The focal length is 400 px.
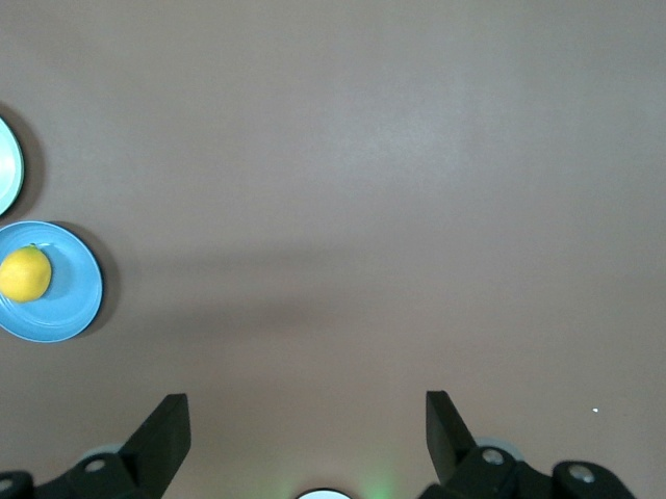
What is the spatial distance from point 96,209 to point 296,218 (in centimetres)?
32.1

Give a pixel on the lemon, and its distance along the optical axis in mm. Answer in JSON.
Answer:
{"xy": [23, 274], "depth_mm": 598}

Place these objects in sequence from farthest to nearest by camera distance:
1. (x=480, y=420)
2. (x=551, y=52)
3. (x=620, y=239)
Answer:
(x=480, y=420) → (x=620, y=239) → (x=551, y=52)

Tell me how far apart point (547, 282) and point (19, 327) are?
871 mm

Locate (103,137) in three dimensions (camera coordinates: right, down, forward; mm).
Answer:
(-360, -176, 619)

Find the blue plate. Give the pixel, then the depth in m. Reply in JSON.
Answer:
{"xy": [73, 301], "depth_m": 0.657}

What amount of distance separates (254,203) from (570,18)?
0.540 meters

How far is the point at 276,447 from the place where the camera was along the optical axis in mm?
708

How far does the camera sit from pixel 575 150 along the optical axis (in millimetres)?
610

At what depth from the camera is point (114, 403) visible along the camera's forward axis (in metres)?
0.699

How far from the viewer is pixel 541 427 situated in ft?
2.272

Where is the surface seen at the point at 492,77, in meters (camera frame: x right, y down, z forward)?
(0.233, -0.258, 0.594)

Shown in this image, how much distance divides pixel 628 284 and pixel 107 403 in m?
0.900

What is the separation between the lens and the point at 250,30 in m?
0.588

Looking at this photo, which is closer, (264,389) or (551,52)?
(551,52)

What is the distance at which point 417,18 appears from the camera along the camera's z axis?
58.1 centimetres

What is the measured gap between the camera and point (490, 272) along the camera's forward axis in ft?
2.121

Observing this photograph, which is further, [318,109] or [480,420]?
[480,420]

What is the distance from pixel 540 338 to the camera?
0.664 m
